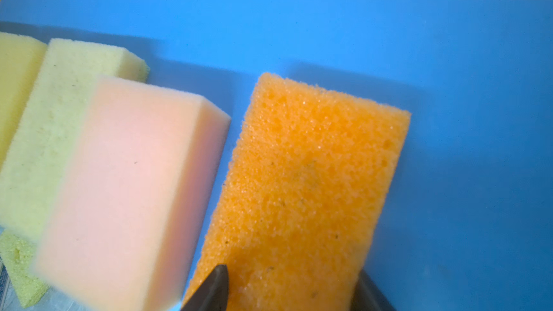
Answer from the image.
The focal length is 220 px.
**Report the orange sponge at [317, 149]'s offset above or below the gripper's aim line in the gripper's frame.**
up: 4.8 cm

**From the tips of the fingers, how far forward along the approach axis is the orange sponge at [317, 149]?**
~2.0 cm

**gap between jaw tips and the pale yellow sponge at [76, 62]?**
~17.4 cm

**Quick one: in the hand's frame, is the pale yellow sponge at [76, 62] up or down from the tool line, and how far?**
up: 7.5 cm

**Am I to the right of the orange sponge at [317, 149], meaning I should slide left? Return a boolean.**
false

